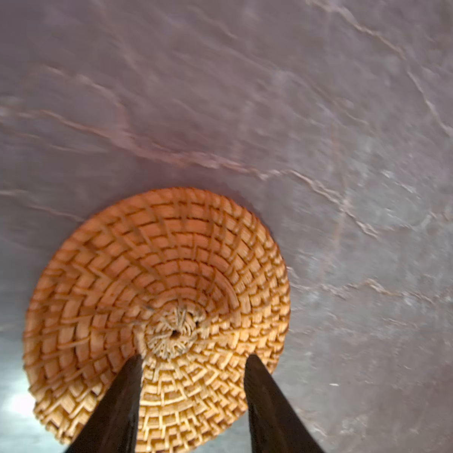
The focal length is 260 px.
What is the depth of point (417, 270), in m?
0.16
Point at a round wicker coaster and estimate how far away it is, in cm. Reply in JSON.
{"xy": [164, 282], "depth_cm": 9.1}
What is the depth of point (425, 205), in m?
0.15
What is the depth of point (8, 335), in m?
0.09
